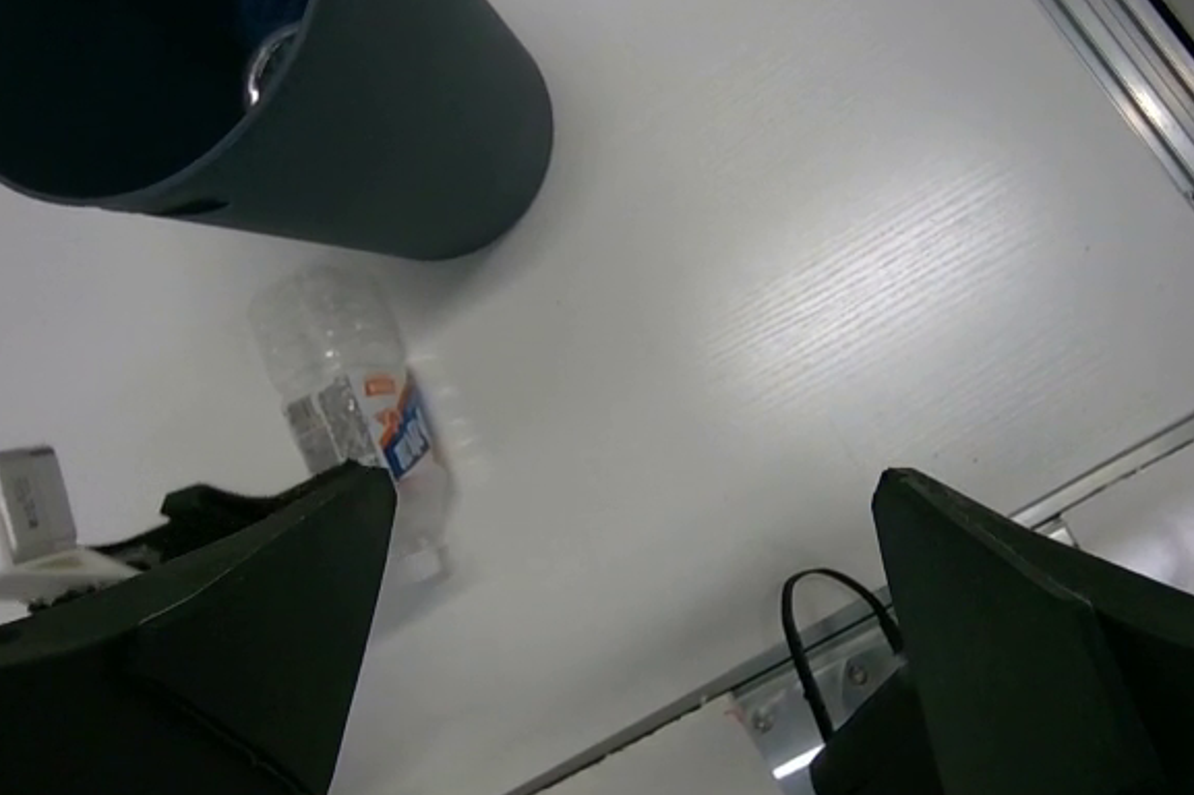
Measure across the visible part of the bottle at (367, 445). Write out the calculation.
Actual size ≈ 21.7 cm
Endpoints: (304, 272), (416, 580)
Apparent size = √((416 − 304)² + (580 − 272)²) = 328 px
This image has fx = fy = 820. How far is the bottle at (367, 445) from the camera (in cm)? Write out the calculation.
Distance = focal length × actual size ÷ apparent size = 820 × 21.7 ÷ 328 = 54.2 cm
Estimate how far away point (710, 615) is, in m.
0.467
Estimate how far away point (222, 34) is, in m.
0.436
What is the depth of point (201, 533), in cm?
32.6
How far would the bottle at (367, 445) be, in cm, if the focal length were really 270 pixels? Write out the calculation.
Distance = focal length × actual size ÷ apparent size = 270 × 21.7 ÷ 328 = 17.9 cm
